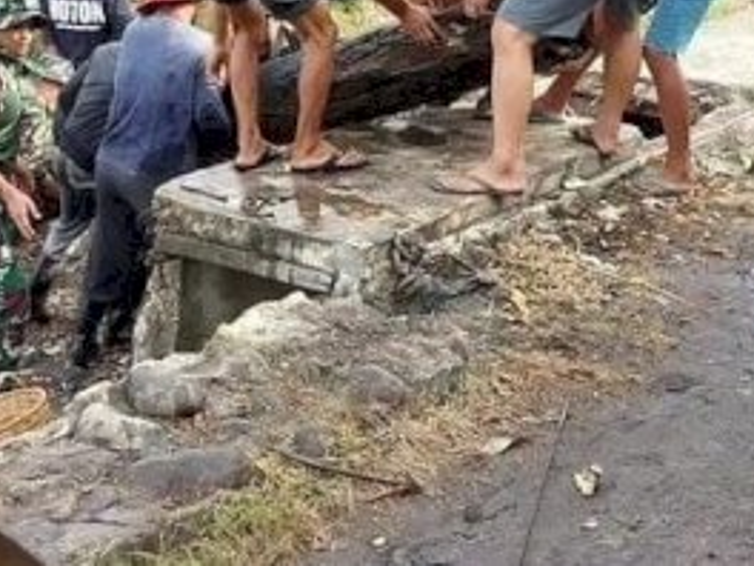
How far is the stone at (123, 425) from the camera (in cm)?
454.7
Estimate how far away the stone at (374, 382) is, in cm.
482.0
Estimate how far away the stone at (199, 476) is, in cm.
423.8
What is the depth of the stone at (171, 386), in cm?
471.9
